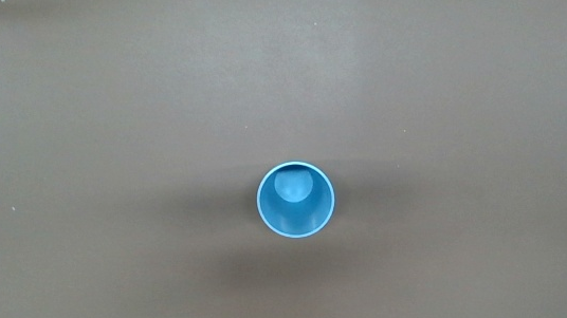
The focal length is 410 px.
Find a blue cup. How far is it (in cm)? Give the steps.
Position in the image: (295, 193)
Edges: (257, 199), (334, 199)
Size in pixels = 334 − 257 = 77 px
Physical size ≈ 8.8 cm
Depth = focal length × physical size ÷ size in pixels = 410 × 8.8 ÷ 77 = 46.9 cm
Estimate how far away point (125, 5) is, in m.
0.461
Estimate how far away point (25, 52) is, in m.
0.470
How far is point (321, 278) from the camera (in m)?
0.549
